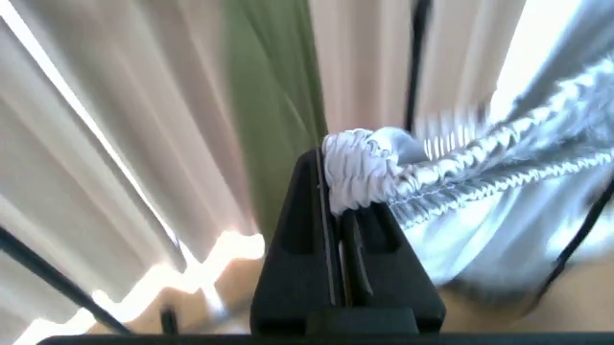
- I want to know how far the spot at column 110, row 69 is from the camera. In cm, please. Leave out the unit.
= 58.3
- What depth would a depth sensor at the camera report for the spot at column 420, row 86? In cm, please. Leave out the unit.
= 96.4
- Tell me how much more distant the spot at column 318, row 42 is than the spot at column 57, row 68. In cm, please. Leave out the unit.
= 19.1
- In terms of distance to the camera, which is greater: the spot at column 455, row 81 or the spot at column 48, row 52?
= spot at column 455, row 81
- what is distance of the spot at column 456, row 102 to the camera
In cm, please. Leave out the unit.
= 109.6
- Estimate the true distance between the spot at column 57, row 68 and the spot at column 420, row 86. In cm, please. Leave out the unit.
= 90.3
